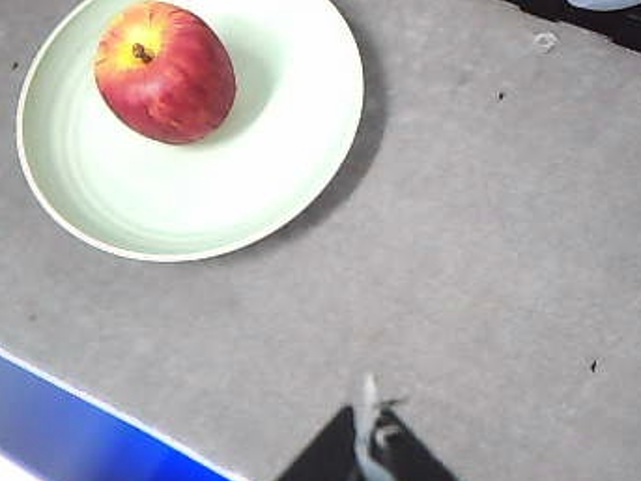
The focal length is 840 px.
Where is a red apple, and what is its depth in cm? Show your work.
Pixel: (165, 70)
Opposite edges: (106, 26), (223, 119)
Apparent span = sqrt((223 - 106)**2 + (119 - 26)**2) = 149 px
Real span ~ 7.7 cm
Depth = focal length * real span / apparent span = 840 * 7.7 / 149 = 43.4 cm
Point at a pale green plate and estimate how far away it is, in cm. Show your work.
Pixel: (258, 137)
Opposite edges: (30, 189), (349, 29)
Apparent span = sqrt((349 - 30)**2 + (189 - 29)**2) = 357 px
Real span ~ 20.3 cm
Depth = focal length * real span / apparent span = 840 * 20.3 / 357 = 47.8 cm
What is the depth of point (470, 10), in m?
0.512
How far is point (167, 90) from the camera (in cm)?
43.4
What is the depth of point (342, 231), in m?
0.468
